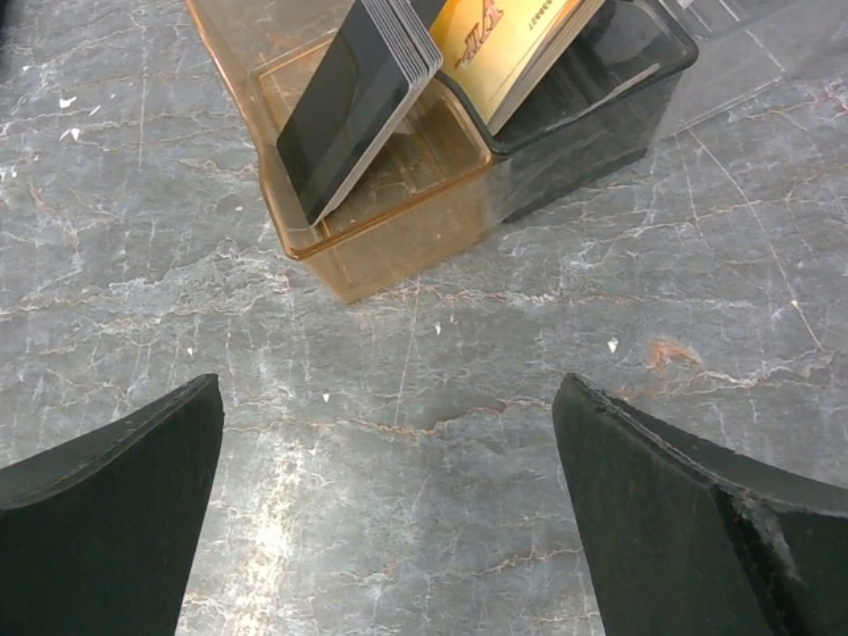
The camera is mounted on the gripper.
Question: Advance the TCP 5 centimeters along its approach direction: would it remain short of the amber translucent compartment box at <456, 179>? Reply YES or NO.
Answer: YES.

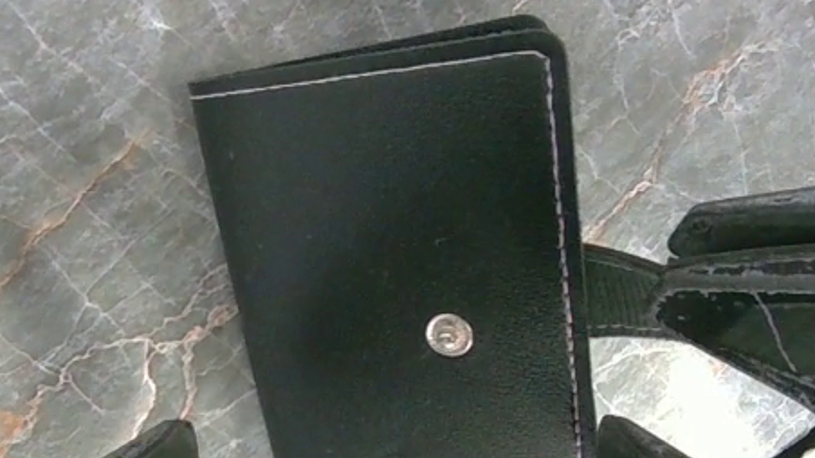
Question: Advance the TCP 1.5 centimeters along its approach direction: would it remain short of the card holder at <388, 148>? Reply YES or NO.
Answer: YES.

